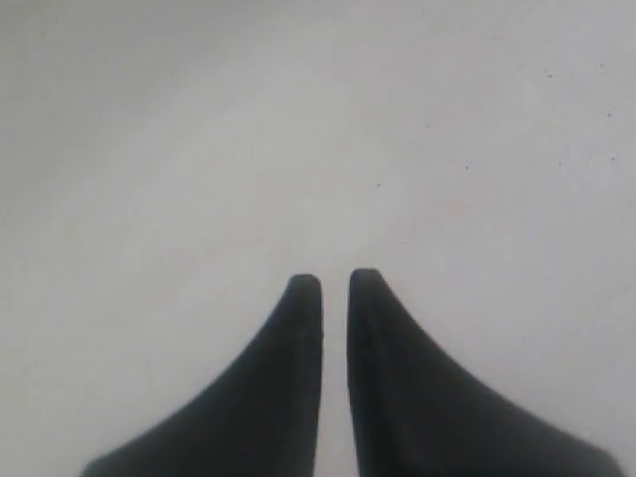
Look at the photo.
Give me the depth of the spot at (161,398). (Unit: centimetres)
Around 39.6 cm.
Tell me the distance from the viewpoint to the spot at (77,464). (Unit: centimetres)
About 41.1 cm.
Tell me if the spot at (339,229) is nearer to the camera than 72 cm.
Yes.
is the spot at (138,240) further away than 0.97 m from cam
No.
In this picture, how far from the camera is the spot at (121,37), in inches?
Somewhere near 15.7 in.
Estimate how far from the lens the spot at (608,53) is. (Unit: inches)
It's about 13.0 in away.
